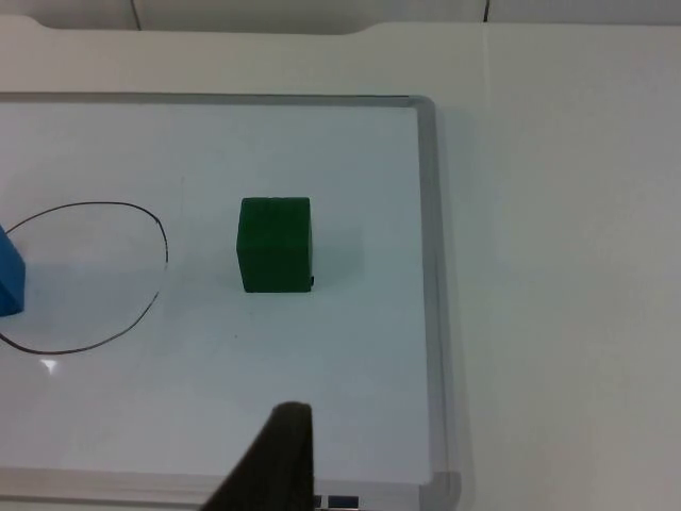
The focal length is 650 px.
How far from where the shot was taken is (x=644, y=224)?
504 millimetres

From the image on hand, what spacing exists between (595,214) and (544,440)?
0.203 metres

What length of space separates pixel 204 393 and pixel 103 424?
64 mm

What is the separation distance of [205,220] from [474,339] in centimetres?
22.9

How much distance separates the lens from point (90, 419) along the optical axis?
41.3 centimetres

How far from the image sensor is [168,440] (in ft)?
1.318

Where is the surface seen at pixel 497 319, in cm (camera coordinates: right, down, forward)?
(11.0, 3.2, 45.2)

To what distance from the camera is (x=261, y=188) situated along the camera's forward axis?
21.18 inches

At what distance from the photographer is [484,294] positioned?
1.531 ft

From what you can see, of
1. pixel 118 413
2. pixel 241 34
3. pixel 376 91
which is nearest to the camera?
pixel 118 413

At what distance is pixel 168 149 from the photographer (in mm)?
573

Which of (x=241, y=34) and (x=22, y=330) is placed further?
(x=241, y=34)

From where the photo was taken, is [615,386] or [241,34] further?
[241,34]

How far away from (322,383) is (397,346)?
5.7 cm

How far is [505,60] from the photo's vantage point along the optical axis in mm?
649

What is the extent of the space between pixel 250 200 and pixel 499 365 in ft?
0.667

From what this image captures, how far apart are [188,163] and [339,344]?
228 millimetres

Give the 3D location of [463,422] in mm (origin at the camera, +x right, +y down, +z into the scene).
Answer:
(77, 92, 405)

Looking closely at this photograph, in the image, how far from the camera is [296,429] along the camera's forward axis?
10.5 centimetres

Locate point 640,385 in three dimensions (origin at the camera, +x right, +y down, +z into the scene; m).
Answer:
(0.191, 0.071, 0.416)

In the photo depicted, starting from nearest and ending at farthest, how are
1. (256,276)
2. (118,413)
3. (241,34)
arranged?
(118,413) → (256,276) → (241,34)

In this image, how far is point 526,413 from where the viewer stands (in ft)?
1.334

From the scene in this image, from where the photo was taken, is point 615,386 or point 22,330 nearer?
point 615,386
